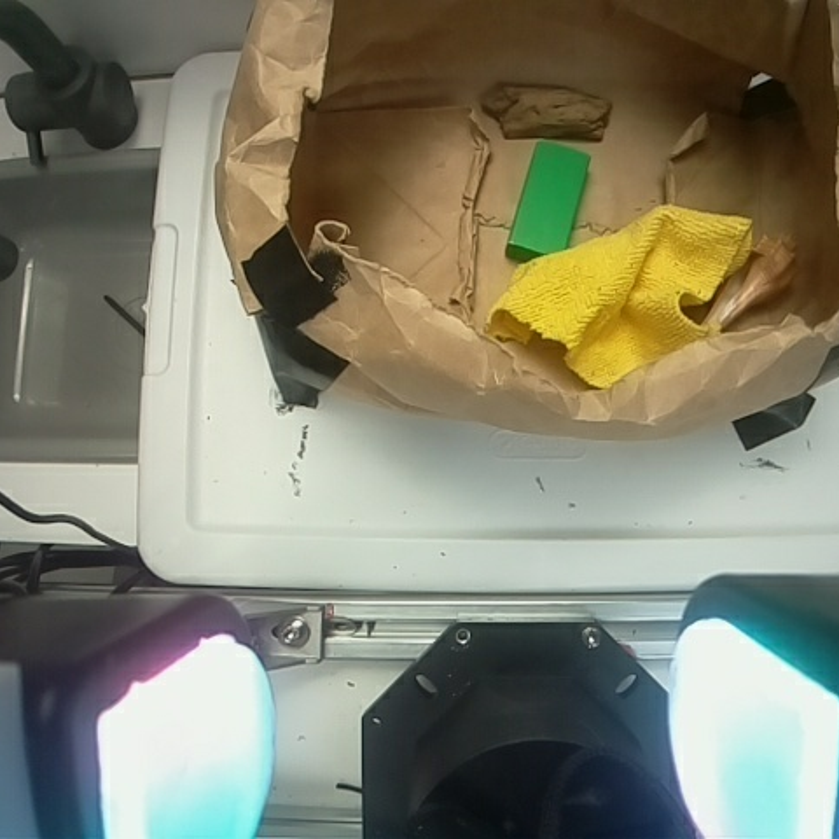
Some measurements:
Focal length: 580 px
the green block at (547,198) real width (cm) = 3
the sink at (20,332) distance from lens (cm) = 32
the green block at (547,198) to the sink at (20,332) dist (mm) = 304
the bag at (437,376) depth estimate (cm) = 18
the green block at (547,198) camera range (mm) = 290
